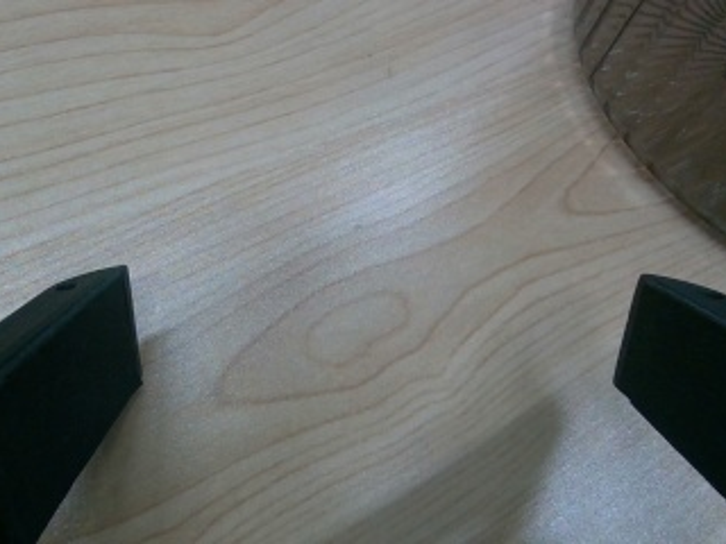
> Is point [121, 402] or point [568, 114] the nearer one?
Point [121, 402]
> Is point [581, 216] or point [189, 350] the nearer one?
Point [189, 350]
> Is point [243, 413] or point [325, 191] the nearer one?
Point [243, 413]
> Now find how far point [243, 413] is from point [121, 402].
2.3cm
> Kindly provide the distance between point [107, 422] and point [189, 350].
2.4cm
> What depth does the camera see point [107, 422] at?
7.4cm
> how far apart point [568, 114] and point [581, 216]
3.6cm
